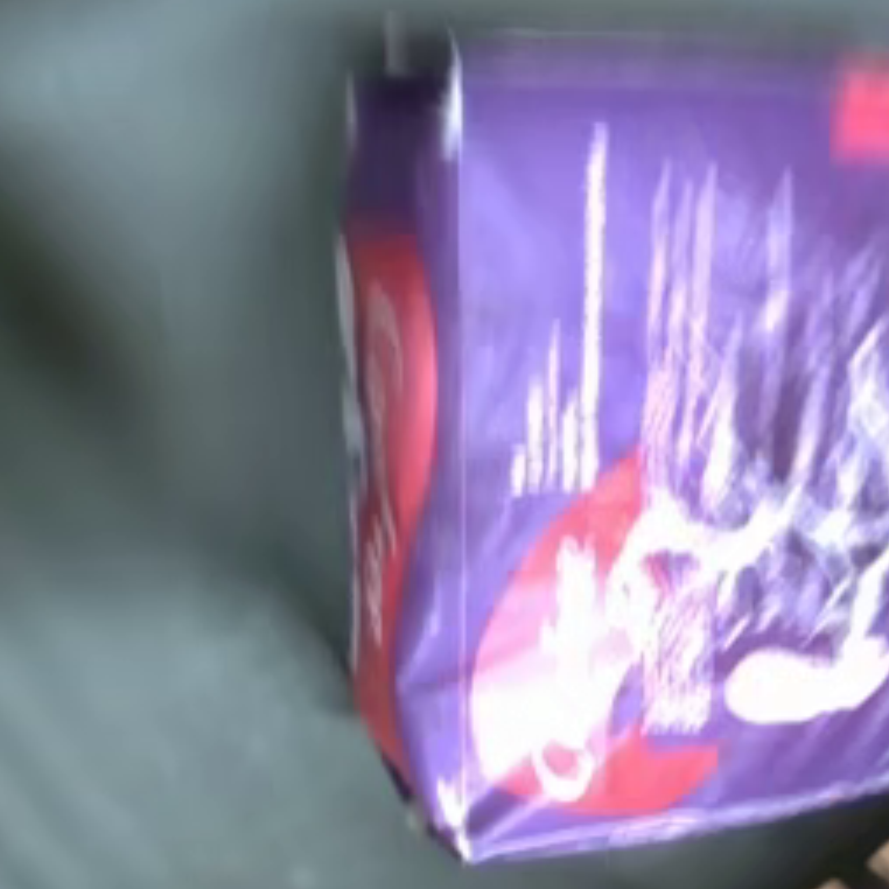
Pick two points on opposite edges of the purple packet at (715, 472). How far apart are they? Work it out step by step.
Real size ≈ 12.2 cm
Edges: (708, 829), (725, 49)
Apparent size = √((725 - 708)² + (829 - 49)²) = 780 px
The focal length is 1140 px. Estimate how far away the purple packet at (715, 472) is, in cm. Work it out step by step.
Depth = focal length · real size / apparent size = 1140 · 12.2 / 780 = 17.8 cm
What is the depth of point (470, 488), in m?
0.17
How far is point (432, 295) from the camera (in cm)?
16.3
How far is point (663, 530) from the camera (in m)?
0.17
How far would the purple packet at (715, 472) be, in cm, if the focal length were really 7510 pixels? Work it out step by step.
Depth = focal length · real size / apparent size = 7510 · 12.2 / 780 = 117.5 cm
